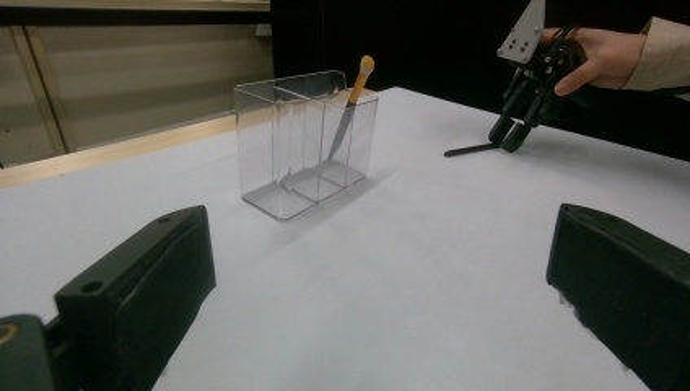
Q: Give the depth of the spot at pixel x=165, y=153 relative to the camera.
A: 38.7 centimetres
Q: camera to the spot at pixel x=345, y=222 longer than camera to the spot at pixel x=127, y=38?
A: No
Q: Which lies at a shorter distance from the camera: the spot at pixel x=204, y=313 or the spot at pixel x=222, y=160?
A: The spot at pixel x=204, y=313
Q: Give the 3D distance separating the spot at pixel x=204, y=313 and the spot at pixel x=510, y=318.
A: 19.3 centimetres
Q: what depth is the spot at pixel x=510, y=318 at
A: 22.9 centimetres
